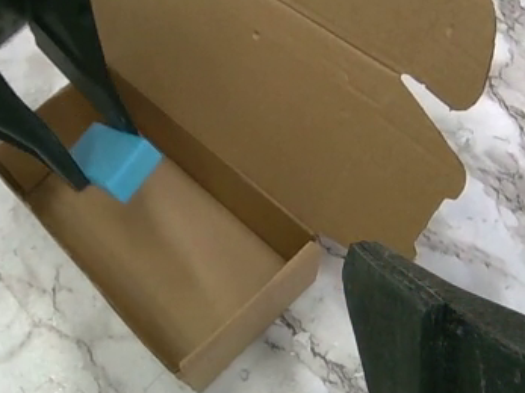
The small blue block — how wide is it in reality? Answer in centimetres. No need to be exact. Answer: 3 centimetres
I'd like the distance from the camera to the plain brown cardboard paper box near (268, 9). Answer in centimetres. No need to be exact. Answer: 28 centimetres
